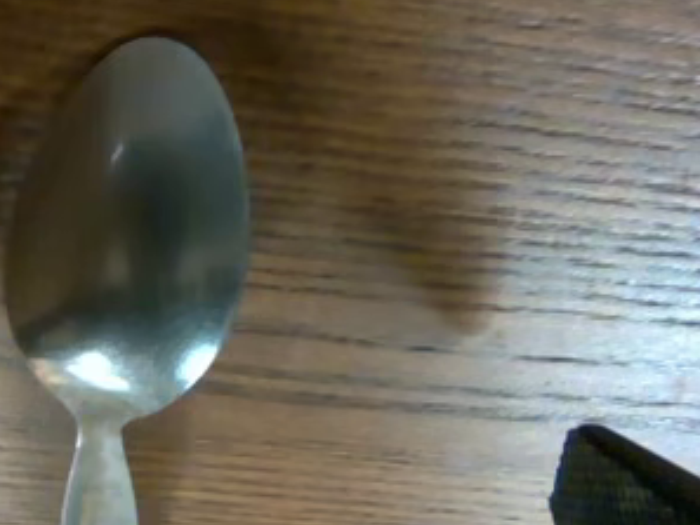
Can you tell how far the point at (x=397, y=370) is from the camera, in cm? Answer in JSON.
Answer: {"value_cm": 11.3}
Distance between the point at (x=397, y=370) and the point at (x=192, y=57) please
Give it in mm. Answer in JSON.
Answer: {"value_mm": 54}
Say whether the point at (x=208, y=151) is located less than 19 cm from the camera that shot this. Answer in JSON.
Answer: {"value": true}
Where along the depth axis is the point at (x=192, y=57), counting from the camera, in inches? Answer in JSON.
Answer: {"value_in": 3.3}
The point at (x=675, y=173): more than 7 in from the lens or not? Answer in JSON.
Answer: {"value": false}
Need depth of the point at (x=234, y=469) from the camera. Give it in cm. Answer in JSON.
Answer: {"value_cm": 12.0}
